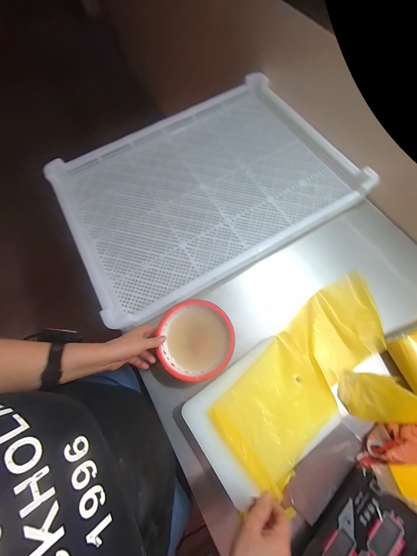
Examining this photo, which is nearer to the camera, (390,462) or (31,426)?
(31,426)

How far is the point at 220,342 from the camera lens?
501 millimetres

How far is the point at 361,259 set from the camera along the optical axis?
754 millimetres

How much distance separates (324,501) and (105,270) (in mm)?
704

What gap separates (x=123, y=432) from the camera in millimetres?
294

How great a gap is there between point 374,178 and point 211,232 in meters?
0.447

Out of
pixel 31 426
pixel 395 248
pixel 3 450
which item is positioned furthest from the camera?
pixel 395 248

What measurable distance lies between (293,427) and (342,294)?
0.322m

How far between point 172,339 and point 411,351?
0.499 m

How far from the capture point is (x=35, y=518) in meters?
0.148

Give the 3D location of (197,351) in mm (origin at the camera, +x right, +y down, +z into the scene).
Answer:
(-25, 168, 502)

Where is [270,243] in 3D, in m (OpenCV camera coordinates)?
(0.158, -0.089, 0.557)

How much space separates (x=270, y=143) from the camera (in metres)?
0.728

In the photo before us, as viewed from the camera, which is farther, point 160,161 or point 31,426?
point 160,161

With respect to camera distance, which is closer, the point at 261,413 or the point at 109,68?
the point at 261,413

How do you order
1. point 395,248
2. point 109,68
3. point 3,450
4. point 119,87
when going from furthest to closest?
1. point 395,248
2. point 119,87
3. point 109,68
4. point 3,450

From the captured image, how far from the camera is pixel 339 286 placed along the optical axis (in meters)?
0.549

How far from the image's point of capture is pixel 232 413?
17.73 inches

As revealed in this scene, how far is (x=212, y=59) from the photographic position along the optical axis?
826mm

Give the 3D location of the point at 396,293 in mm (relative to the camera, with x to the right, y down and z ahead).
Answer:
(617, 51, 719)

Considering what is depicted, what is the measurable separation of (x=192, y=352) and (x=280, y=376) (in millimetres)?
197

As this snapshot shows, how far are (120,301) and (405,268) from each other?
2.872 ft

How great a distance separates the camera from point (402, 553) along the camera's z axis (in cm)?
34.1
